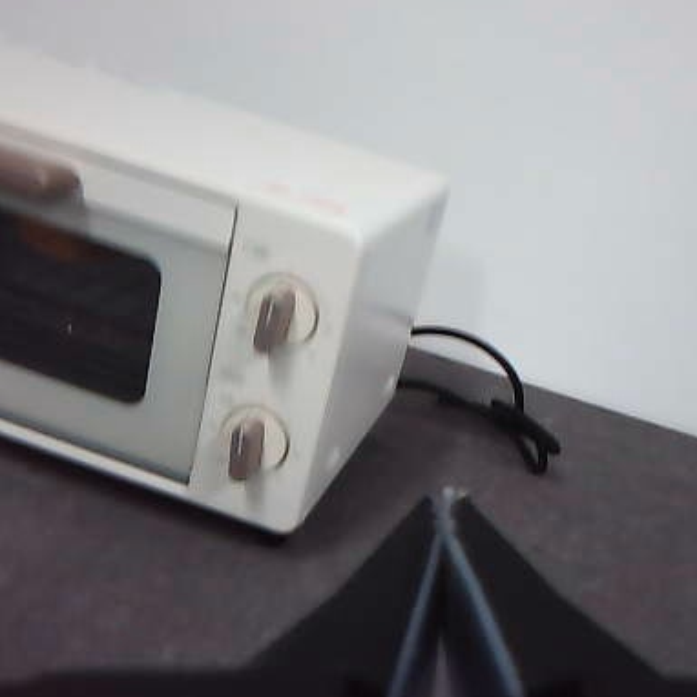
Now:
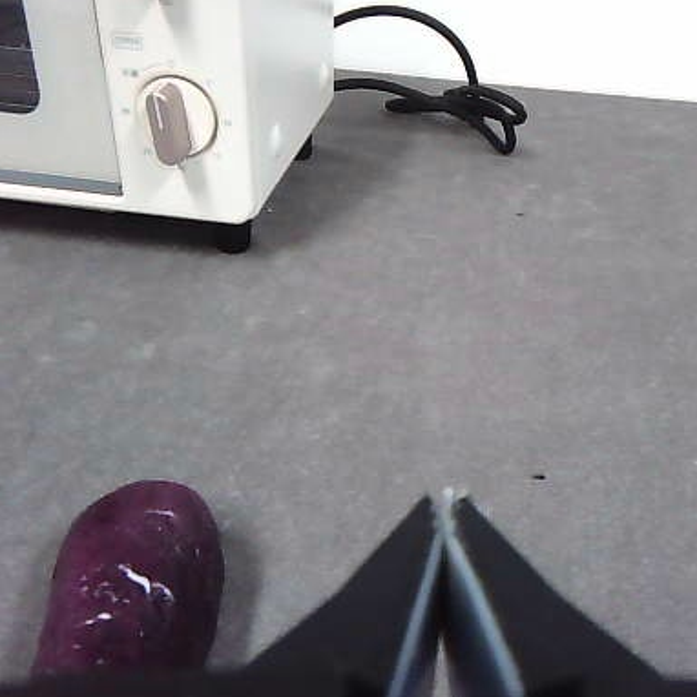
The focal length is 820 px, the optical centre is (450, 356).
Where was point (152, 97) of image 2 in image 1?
[239, 428]
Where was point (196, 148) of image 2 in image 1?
[263, 467]
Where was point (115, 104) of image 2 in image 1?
[206, 420]
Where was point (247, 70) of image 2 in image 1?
[325, 415]
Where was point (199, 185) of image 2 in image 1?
[257, 494]
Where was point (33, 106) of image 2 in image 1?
[136, 401]
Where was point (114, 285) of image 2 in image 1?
[154, 567]
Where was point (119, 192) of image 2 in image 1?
[186, 482]
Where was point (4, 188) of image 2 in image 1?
[87, 456]
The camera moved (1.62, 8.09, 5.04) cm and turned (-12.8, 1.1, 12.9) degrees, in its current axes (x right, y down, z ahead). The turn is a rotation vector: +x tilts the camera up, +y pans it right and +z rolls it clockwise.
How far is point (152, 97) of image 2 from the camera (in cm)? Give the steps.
In image 1: (239, 428)
Lens distortion: small
With the camera's turn undone = (239, 428) rotated by (12.8, -1.1, -12.9) degrees = (223, 293)
Shift in y = 293 − 97 = 196 px
Pixels from centre = 293 − 356 = -63 px
Depth = (focal length × move down − pixels from centre × move ahead) / shift = (820 × 8.09 − (-63) × 5.04) / 196 = (6633.8 − (-317.52)) / 196 = 6951.32 / 196 = 35.5 cm
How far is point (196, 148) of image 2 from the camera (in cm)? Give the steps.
In image 1: (263, 467)
Lens distortion: small
With the camera's turn undone = (263, 467) rotated by (12.8, -1.1, -12.9) degrees = (257, 325)
Shift in y = 325 − 148 = 177 px
Pixels from centre = 325 − 356 = -31 px
Depth = (focal length × move down − pixels from centre × move ahead) / shift = (820 × 8.09 − (-31) × 5.04) / 177 = (6633.8 − (-156.24)) / 177 = 6790.04 / 177 = 38.4 cm
